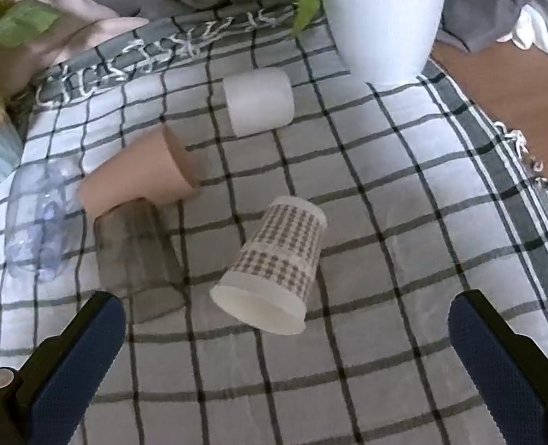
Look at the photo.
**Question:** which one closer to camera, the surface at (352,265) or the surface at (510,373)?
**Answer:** The surface at (510,373)

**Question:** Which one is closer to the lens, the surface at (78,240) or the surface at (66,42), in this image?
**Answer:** The surface at (78,240)

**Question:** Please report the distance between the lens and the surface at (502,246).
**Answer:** 309 millimetres

